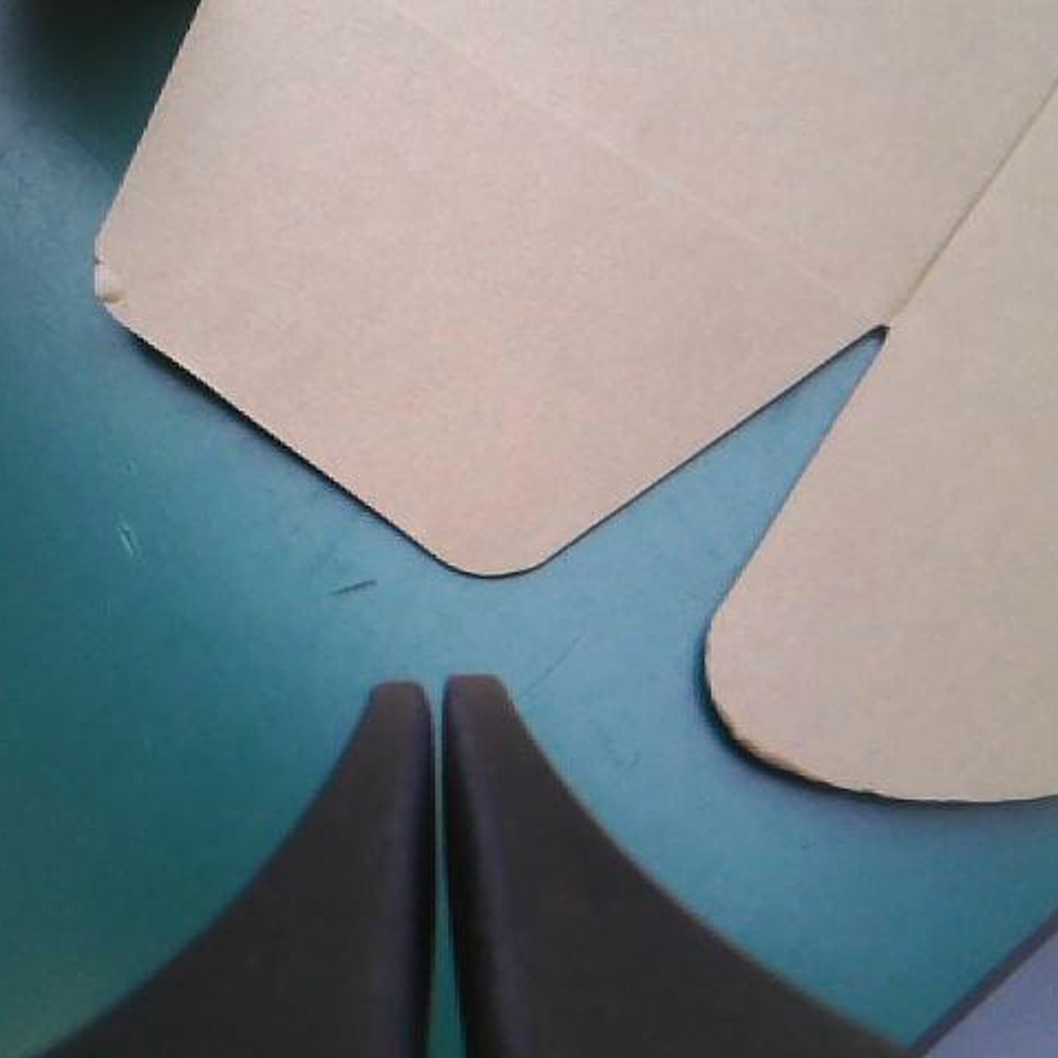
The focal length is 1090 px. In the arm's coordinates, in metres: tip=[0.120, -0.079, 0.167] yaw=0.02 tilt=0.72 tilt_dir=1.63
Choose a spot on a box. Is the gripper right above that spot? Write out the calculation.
Box: at (484, 330)
Spot straight below the gripper: (456, 811)
Gap right in the image ≈ 0.011 m
Gap up in the image ≈ 0.106 m
Image right, in the arm's axes = (cos(yaw), sin(yaw)) = (cos(0.02), sin(0.02)) = (1.000, 0.020)
Image up, in the arm's axes = (-sin(yaw), cos(yaw)) = (-0.020, 1.000)
Move = gap right × image right + gap up × image up = 0.011 × (1.000, 0.020) + 0.106 × (-0.020, 1.000) = (0.009, 0.106) m
Goal = tip + move = (0.120, -0.079) + (0.009, 0.106) = (0.129, 0.027) m
Length of the move = √(0.009² + 0.106²) = 0.106 m
Lined up (within 0.02 m)? 0.106 ≥ 0.02, so no
